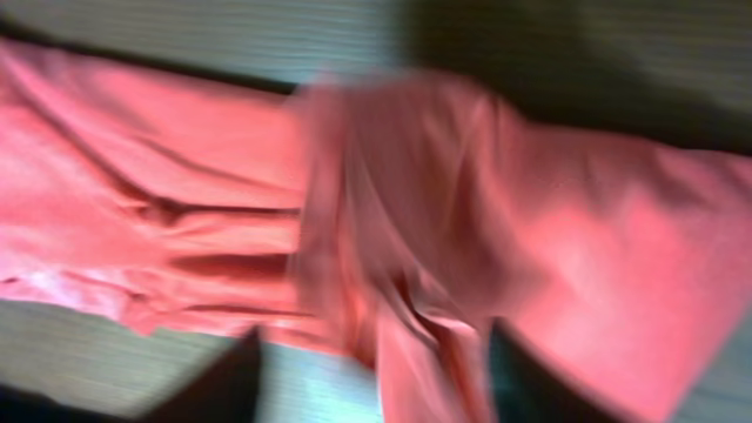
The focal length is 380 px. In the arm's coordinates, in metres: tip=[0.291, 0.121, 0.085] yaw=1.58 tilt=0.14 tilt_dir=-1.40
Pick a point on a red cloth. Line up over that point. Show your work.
Red cloth: pixel (487, 215)
Where the gripper would land: (401, 200)
Offset right in the image ≈ 0.040 m
Offset up in the image ≈ -0.006 m
Image right, in the arm's axes = (cos(yaw), sin(yaw)) = (cos(1.58), sin(1.58)) = (-0.009, 1.000)
Image up, in the arm's axes = (-sin(yaw), cos(yaw)) = (-1.000, -0.009)
Move = offset right × image right + offset up × image up = 0.040 × (-0.009, 1.000) + (-0.006) × (-1.000, -0.009) = (0.006, 0.040) m
New position = tip + move = (0.291, 0.121) + (0.006, 0.040) = (0.297, 0.161) m
Length of the move = √(0.006² + 0.040²) = 0.040 m
Already lined up (within 0.02 m)? 0.040 ≥ 0.02, so no
